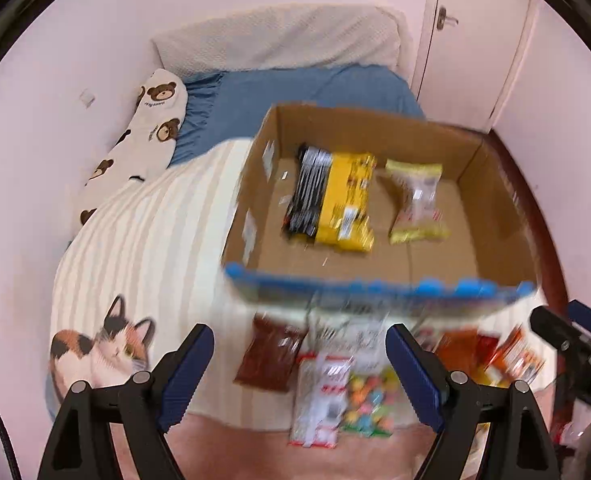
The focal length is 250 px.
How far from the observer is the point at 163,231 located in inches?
12.49

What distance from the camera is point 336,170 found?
1.068 feet

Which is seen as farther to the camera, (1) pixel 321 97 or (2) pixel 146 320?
(1) pixel 321 97

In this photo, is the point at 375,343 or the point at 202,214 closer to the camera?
the point at 375,343

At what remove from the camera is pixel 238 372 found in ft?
0.817

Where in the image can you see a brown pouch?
(271, 356)

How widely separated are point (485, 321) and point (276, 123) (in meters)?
0.411

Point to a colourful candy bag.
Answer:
[367,402]

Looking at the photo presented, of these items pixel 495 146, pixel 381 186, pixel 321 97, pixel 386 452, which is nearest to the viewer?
pixel 386 452

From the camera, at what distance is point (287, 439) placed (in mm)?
224

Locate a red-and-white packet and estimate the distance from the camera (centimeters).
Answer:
(321, 400), 24.0 centimeters

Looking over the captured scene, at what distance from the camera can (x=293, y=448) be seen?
21.9cm

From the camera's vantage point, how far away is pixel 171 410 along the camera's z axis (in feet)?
0.195

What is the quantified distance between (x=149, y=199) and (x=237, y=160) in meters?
0.162

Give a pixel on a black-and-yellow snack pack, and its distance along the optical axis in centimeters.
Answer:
(332, 203), 30.3 centimeters

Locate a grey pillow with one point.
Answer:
(277,39)

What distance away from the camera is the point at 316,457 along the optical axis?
213mm

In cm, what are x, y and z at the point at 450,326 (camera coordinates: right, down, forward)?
(20.6, 11.1, 26.6)

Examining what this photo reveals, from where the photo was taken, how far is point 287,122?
0.340 meters

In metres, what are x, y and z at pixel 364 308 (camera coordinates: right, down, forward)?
(0.073, 0.071, 0.247)

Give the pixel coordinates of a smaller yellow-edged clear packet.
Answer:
(415,202)

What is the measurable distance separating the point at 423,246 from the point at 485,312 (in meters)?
0.131

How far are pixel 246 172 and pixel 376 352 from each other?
0.245 m
